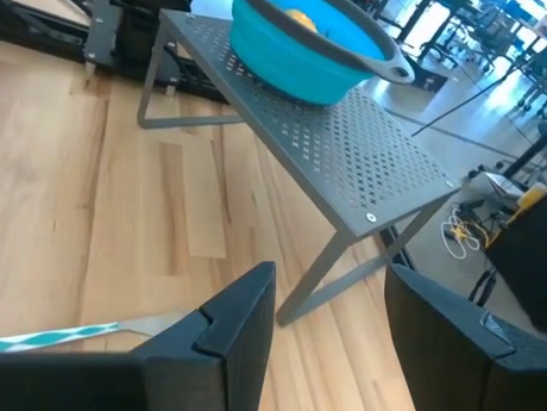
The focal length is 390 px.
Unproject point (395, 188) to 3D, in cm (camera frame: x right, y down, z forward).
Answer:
(12.0, -1.6, 37.1)

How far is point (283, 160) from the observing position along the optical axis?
334mm

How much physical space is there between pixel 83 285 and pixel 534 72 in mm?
5123

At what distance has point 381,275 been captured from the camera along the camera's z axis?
513 mm

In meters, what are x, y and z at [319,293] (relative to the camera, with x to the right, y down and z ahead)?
(0.054, 0.103, 0.446)

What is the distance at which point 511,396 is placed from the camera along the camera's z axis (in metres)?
0.050

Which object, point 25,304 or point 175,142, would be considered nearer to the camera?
point 25,304

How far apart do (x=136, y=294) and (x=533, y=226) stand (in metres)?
2.315

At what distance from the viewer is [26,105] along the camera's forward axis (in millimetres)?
456

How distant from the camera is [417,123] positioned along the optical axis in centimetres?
336.6

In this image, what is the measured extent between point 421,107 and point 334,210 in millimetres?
3805

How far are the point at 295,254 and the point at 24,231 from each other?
27.6cm

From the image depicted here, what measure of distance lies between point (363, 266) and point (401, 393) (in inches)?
6.43

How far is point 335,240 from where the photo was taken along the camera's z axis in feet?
1.026

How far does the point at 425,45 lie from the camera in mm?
4236

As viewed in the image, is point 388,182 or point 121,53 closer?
point 388,182

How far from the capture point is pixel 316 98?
1.276 ft

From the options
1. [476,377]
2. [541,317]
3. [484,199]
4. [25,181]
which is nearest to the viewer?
[476,377]

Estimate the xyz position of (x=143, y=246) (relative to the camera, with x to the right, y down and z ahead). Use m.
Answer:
(-0.128, 0.040, 0.394)

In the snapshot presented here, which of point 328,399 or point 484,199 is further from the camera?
point 484,199

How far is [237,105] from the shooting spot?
361 millimetres

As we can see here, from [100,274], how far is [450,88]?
498.0cm

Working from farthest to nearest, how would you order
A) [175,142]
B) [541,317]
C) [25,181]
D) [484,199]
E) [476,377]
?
[484,199] → [541,317] → [175,142] → [25,181] → [476,377]
